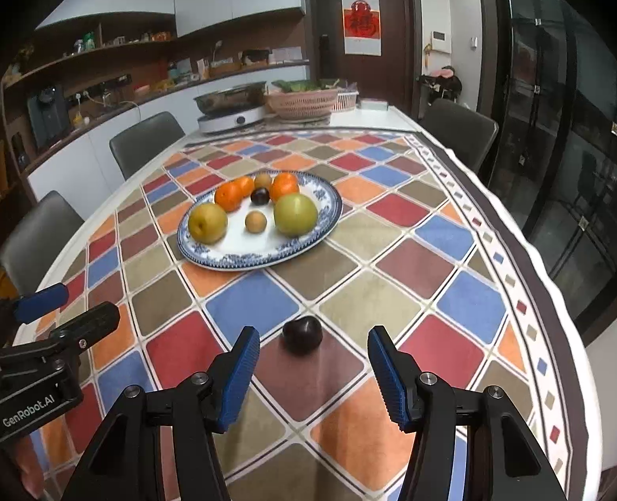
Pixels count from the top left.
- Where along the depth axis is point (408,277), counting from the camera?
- Its depth is about 0.224m.
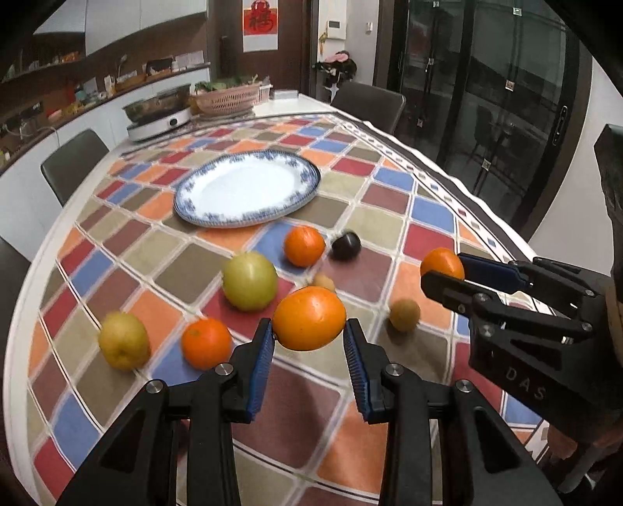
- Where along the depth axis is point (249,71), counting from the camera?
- Its depth is about 1.640m.
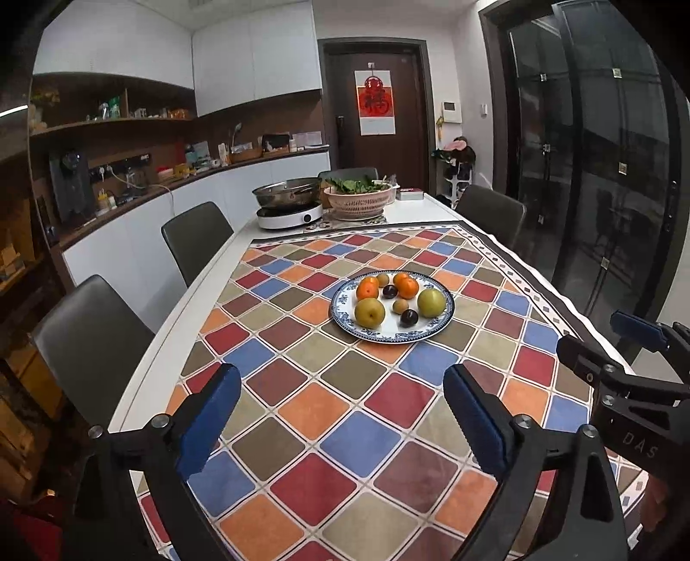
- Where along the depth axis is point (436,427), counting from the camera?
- Its depth is about 0.262m.
